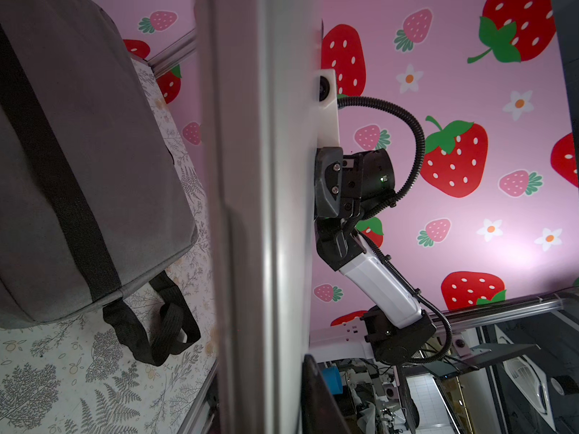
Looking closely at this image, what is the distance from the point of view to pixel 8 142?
0.225m

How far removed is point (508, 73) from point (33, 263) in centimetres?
92.4

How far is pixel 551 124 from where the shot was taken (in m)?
0.613

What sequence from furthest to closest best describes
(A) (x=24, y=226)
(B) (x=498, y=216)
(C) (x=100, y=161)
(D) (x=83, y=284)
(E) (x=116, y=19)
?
(B) (x=498, y=216), (E) (x=116, y=19), (C) (x=100, y=161), (D) (x=83, y=284), (A) (x=24, y=226)

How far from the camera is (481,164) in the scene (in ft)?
2.140

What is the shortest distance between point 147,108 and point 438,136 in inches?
26.85

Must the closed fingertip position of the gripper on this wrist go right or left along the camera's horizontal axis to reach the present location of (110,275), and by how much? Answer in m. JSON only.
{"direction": "left", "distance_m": 0.206}

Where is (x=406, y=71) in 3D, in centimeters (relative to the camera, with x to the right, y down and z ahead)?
(29.5, -34.5, 63.6)

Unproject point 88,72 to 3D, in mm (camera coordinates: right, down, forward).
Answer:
(-281, -189, 333)

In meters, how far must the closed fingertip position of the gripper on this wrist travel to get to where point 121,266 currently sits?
0.283

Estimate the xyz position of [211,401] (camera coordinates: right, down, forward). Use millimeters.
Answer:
(-22, 49, 67)

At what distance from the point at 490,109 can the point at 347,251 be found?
1.914 ft

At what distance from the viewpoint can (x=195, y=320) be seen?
50.9 centimetres

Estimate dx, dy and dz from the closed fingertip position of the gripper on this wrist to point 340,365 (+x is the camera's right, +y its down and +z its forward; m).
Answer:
(0.247, 0.613, 1.059)

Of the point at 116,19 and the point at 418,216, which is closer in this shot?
the point at 116,19

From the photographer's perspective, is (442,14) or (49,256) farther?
(442,14)

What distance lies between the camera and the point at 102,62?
0.364 m

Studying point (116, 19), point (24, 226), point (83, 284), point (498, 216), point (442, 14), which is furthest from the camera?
point (498, 216)

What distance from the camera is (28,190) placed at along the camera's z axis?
22.5 cm

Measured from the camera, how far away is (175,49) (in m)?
0.669

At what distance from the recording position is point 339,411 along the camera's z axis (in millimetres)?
68

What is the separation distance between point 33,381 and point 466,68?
94.8cm

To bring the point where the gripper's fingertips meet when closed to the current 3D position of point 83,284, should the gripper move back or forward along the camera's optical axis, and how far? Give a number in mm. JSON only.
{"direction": "forward", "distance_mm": 152}

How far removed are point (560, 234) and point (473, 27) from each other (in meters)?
0.542

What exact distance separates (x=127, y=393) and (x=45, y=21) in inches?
18.68

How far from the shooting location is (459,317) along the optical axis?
2.419 feet

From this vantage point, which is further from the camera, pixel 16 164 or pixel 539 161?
pixel 539 161
